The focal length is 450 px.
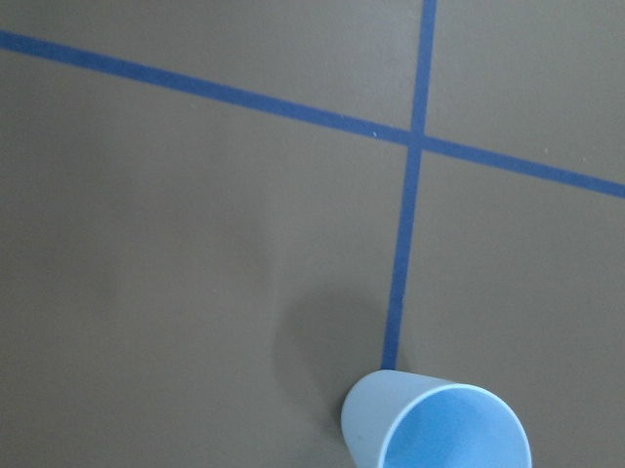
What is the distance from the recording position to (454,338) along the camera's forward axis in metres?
0.293

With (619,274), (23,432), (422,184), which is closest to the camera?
(23,432)

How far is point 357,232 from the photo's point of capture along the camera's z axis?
283mm

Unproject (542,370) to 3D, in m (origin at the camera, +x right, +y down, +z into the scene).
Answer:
(0.155, 0.091, 0.305)

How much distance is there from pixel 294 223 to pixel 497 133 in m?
0.155

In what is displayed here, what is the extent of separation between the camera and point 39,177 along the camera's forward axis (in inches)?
9.66

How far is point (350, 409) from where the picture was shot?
0.252m

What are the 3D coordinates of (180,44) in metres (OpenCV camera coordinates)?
(-0.078, -0.113, 0.266)

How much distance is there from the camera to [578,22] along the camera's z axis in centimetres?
33.1

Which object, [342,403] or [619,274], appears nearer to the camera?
[342,403]

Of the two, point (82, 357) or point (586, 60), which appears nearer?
point (82, 357)

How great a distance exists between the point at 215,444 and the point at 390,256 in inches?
5.94

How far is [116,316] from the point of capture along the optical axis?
0.818ft

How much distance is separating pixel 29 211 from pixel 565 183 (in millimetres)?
340

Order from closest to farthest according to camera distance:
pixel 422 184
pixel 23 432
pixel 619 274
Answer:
pixel 23 432, pixel 422 184, pixel 619 274

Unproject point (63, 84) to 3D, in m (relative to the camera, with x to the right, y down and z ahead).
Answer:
(-0.138, -0.084, 0.251)

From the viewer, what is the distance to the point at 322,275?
0.276m

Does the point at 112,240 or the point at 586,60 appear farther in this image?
the point at 586,60

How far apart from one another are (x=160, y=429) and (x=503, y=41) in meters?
0.333

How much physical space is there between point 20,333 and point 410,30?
0.969 ft

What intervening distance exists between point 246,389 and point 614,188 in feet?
0.963

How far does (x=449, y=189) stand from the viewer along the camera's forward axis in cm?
29.9

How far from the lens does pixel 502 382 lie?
0.298 m
